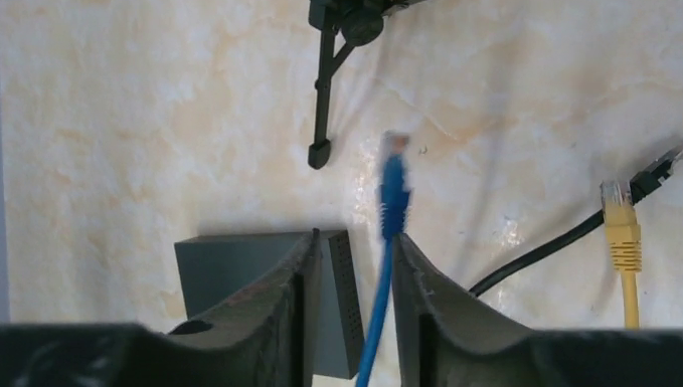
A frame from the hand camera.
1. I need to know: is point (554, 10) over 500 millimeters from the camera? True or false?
false
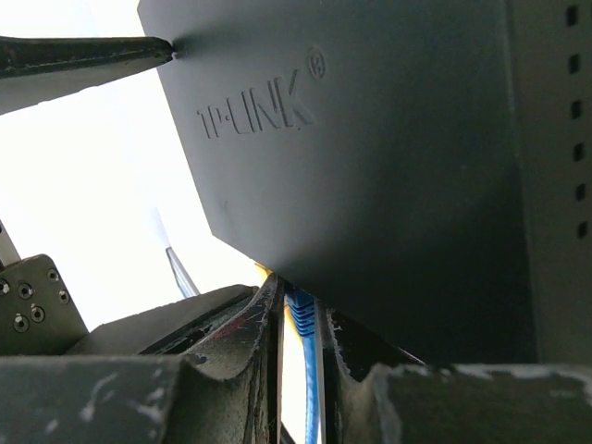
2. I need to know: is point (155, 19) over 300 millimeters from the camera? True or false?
false
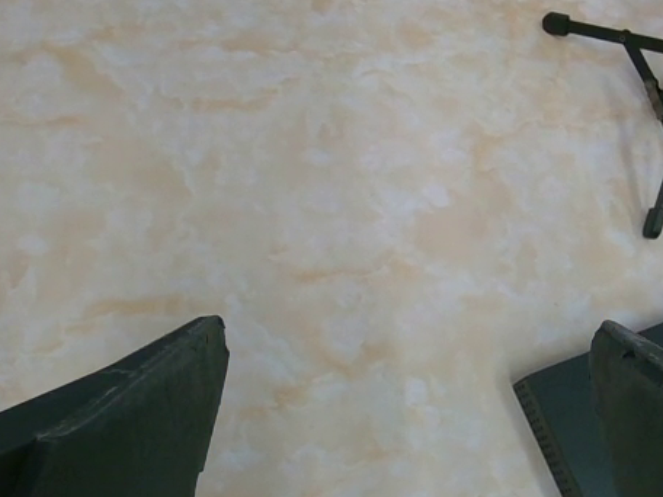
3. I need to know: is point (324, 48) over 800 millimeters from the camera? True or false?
false
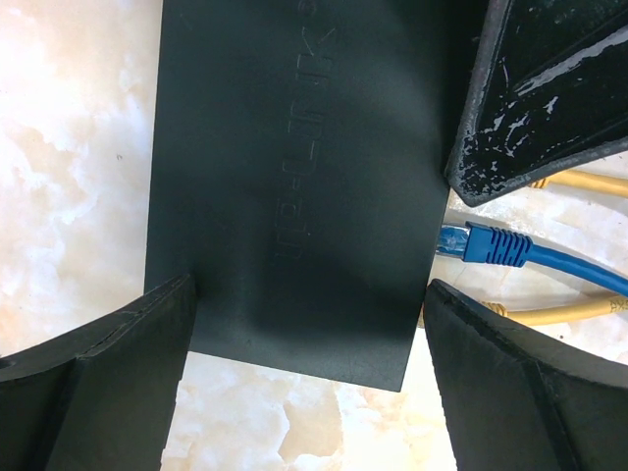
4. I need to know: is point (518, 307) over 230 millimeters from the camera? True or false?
false
